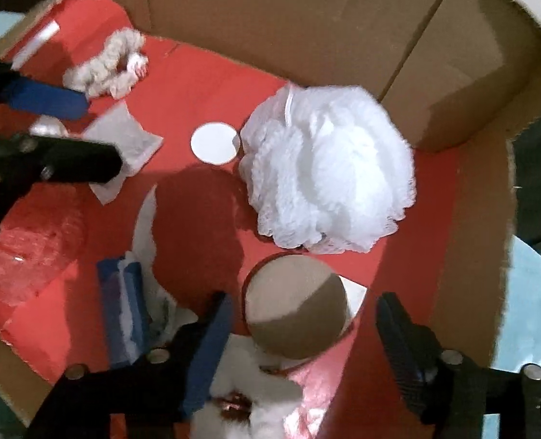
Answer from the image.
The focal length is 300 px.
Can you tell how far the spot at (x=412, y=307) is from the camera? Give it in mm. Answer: The spot at (x=412, y=307) lies at roughly 139 millimeters from the camera.
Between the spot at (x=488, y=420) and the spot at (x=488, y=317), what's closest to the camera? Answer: Measured from the camera, the closer of the spot at (x=488, y=420) and the spot at (x=488, y=317) is the spot at (x=488, y=317).
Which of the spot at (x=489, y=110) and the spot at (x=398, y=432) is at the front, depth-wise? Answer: From the camera's viewpoint, the closer of the spot at (x=489, y=110) and the spot at (x=398, y=432) is the spot at (x=398, y=432).
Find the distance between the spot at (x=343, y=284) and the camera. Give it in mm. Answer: The z-distance from the camera to the spot at (x=343, y=284) is 160 millimeters.
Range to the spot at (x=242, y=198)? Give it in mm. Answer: From the viewpoint of this photo, the spot at (x=242, y=198) is 170 millimeters away.
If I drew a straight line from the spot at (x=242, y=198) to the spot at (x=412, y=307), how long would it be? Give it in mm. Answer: The spot at (x=242, y=198) and the spot at (x=412, y=307) are 113 millimeters apart.
